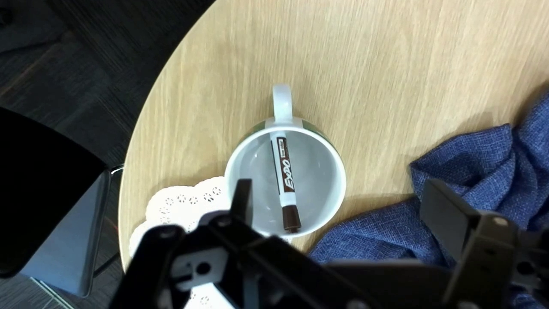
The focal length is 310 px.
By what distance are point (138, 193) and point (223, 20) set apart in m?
0.244

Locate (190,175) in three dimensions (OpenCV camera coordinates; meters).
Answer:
(-0.112, 0.027, 0.407)

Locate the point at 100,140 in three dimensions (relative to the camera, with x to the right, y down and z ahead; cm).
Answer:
(-64.5, -5.4, 115.0)

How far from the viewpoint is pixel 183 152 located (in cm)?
39.4

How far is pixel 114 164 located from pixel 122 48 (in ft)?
1.386

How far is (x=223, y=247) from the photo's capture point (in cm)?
10.5

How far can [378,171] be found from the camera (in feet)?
1.306

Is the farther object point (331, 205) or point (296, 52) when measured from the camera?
point (296, 52)

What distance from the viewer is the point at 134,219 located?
16.93 inches

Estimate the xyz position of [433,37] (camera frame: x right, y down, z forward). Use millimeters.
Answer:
(171, -129, 344)

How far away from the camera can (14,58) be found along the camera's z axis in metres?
1.057

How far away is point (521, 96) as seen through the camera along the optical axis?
1.201ft

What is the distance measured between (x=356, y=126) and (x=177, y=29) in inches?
33.89

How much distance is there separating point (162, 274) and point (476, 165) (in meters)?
0.402

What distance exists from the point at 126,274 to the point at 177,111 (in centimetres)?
31.0

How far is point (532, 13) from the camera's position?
336 millimetres

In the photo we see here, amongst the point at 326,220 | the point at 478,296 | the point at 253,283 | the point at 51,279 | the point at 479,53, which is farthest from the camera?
the point at 51,279

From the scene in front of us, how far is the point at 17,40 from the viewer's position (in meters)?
1.039

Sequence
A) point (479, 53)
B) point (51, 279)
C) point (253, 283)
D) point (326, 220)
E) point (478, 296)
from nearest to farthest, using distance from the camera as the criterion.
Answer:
point (478, 296)
point (253, 283)
point (326, 220)
point (479, 53)
point (51, 279)

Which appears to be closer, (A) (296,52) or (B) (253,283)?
(B) (253,283)

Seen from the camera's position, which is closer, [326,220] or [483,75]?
[326,220]

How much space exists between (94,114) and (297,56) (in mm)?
1021

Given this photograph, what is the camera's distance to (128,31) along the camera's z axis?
1.033 m
